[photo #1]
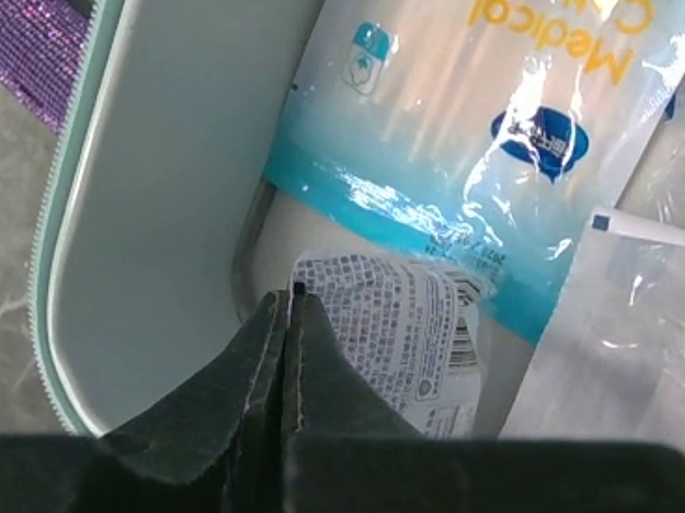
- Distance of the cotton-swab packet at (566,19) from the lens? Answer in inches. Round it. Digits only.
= 7
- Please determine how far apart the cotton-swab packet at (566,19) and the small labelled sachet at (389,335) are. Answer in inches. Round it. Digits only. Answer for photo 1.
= 3
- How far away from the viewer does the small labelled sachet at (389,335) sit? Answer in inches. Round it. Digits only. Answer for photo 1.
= 6
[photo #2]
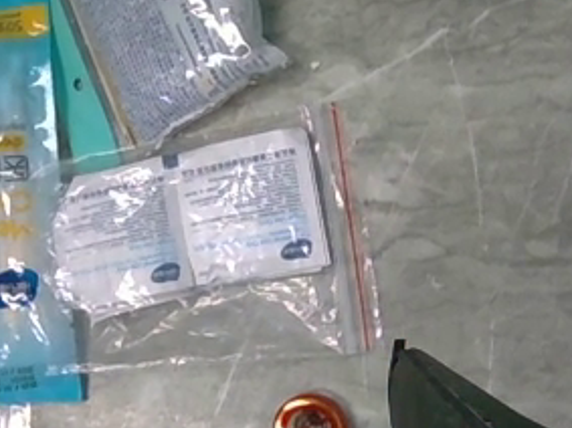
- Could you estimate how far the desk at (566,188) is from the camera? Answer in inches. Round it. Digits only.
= 11
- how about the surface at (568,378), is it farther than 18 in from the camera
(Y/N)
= N
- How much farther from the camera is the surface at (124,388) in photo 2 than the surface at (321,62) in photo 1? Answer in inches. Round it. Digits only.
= 4
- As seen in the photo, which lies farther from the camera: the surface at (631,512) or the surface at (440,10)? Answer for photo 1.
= surface at (440,10)
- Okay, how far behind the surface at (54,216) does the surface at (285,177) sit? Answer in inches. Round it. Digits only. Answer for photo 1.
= 2
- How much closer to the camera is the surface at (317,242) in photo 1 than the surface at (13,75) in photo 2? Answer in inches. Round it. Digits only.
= 3
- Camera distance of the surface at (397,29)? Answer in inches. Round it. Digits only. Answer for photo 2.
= 11
